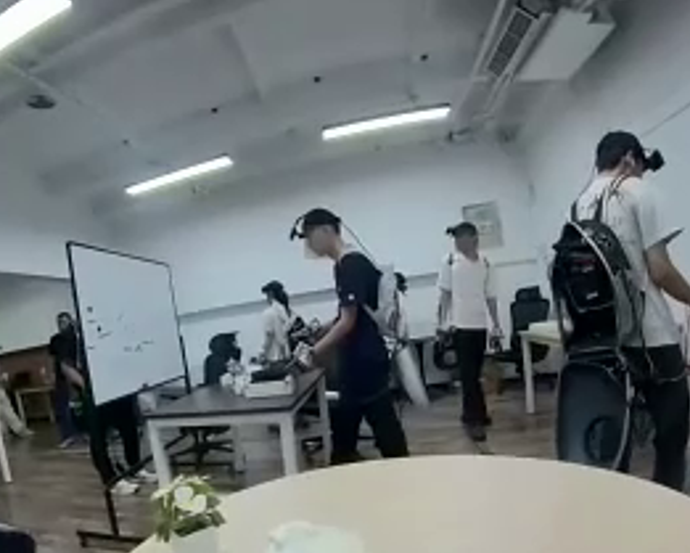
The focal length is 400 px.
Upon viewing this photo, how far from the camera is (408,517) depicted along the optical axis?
0.662 meters

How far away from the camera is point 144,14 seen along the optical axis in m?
2.436

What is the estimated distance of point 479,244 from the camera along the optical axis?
5.242m

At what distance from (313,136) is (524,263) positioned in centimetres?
295.4

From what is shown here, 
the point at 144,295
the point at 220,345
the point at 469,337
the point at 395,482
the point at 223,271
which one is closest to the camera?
the point at 395,482

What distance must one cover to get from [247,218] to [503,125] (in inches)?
135.00

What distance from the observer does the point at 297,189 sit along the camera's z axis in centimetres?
506.9

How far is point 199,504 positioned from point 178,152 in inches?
179.40

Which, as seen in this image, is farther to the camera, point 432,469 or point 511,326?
point 511,326

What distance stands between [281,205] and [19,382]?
13.447ft

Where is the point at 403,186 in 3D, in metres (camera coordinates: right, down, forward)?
(0.723, -1.091, 5.218)

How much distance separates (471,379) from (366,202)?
248.3 centimetres

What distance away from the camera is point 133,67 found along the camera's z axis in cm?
302.0

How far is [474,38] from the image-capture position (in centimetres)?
386.7

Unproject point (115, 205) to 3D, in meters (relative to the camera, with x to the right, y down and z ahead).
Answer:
(-2.979, -1.098, 4.839)

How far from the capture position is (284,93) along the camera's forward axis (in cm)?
415.2

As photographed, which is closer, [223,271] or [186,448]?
[186,448]

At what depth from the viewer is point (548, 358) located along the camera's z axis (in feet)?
14.992

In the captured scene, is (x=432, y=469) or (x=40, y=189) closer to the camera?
(x=432, y=469)

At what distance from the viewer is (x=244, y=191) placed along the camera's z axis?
196.55 inches

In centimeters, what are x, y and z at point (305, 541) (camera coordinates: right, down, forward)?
(-1.7, 19.4, 26.1)

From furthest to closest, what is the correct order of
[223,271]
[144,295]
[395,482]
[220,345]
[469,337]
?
[223,271] → [469,337] → [220,345] → [144,295] → [395,482]

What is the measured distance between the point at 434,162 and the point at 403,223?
88.8 centimetres
